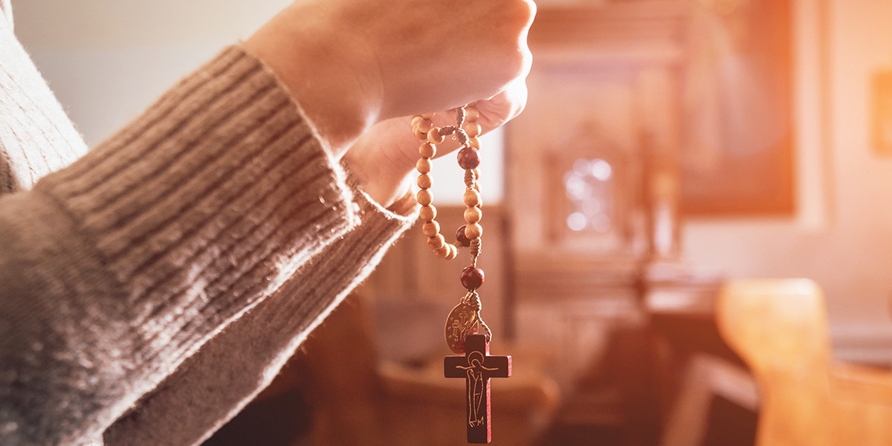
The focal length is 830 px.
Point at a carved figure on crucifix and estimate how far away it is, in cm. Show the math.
Location: (476, 386)
Endpoints: (474, 424), (476, 351)
Size in the image = √((476 - 474)² + (424 - 351)²) = 73 px
Physical size ≈ 3.2 cm
Depth = focal length · physical size / size in the image = 830 · 3.2 / 73 = 36.4 cm
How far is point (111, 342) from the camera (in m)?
0.25
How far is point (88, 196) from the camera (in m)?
0.25
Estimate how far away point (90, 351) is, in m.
0.25
